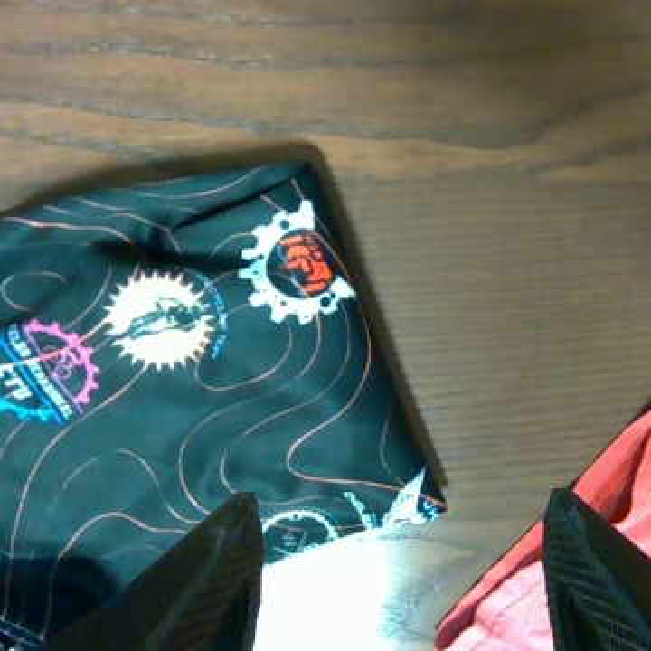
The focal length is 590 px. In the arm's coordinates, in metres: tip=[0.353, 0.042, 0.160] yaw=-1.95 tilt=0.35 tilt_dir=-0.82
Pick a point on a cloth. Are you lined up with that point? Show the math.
Cloth: at (105, 364)
Spot straight below the gripper: (343, 359)
Offset right in the image ~ -0.099 m
Offset up in the image ~ -0.001 m
Image right, in the arm's axes = (cos(yaw), sin(yaw)) = (cos(-1.95), sin(-1.95)) = (-0.370, -0.929)
Image up, in the arm's axes = (-sin(yaw), cos(yaw)) = (0.929, -0.370)
Move = offset right * image right + offset up * image up = -0.099 * (-0.370, -0.929) + (-0.001) * (0.929, -0.370) = (0.036, 0.092) m
New position = tip + move = (0.353, 0.042) + (0.036, 0.092) = (0.389, 0.134) m
Distance to move = sqrt(0.036**2 + 0.092**2) = 0.099 m
Lined up (within 0.02 m)? 0.099 >= 0.02, so no
